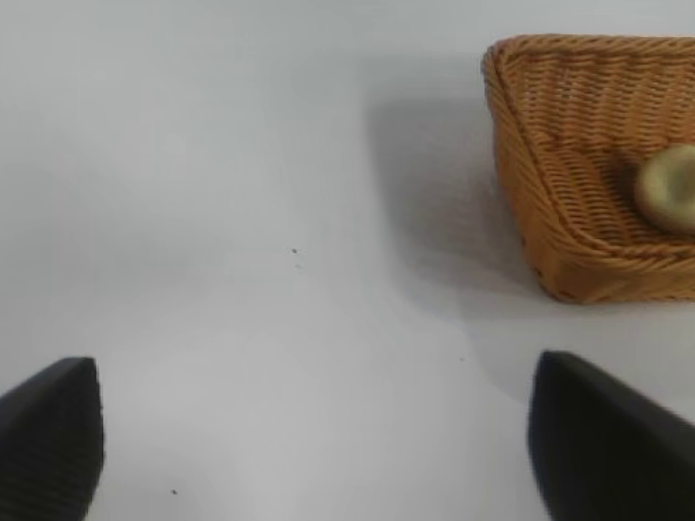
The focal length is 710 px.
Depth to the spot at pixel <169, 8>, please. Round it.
Roughly 59 cm
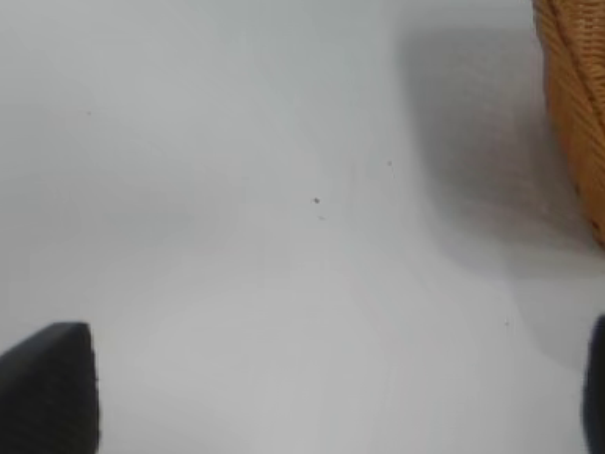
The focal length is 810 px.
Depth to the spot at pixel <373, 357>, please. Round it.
Roughly 39 cm
